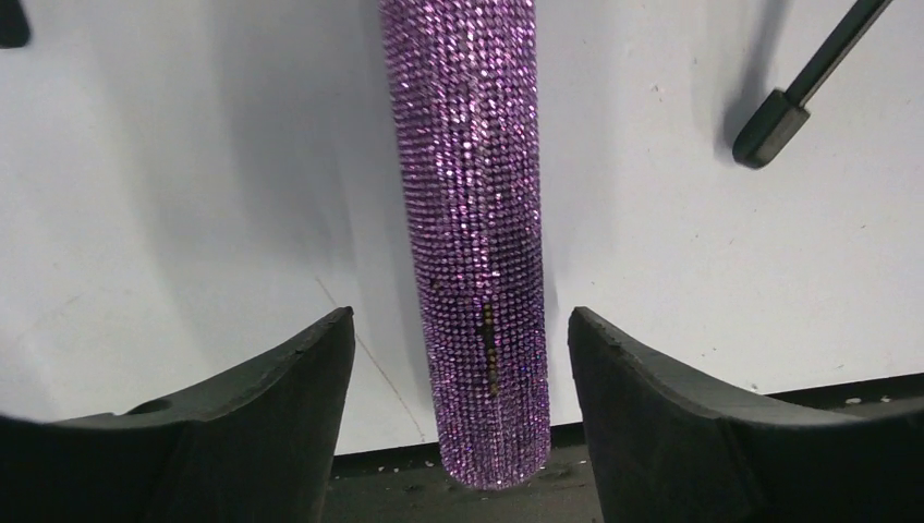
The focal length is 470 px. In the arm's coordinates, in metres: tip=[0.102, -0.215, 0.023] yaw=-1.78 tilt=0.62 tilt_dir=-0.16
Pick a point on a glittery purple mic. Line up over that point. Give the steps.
Glittery purple mic: pixel (460, 43)
Going straight down, the gripper lands at: (460, 322)
Error right in the image ≈ 0.002 m
Error up in the image ≈ 0.078 m
Image right, in the arm's axes = (cos(yaw), sin(yaw)) = (cos(-1.78), sin(-1.78)) = (-0.208, -0.978)
Image up, in the arm's axes = (-sin(yaw), cos(yaw)) = (0.978, -0.208)
Move = error right × image right + error up × image up = 0.002 × (-0.208, -0.978) + 0.078 × (0.978, -0.208) = (0.076, -0.018) m
Target = tip + move = (0.102, -0.215) + (0.076, -0.018) = (0.178, -0.233) m
Distance to move = √(0.076² + (-0.018)²) = 0.078 m
Lined up to begin with (within 0.02 m)? 0.078 ≥ 0.02, so no
